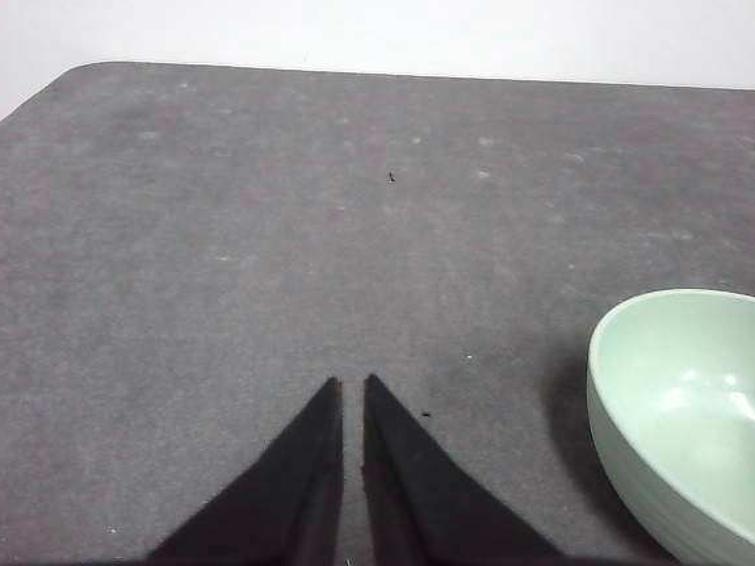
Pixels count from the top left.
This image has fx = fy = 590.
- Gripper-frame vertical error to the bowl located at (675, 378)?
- 8.1 centimetres down.
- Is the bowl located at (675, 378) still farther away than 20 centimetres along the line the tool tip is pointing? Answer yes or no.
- No.
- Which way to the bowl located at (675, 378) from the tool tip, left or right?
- Right.
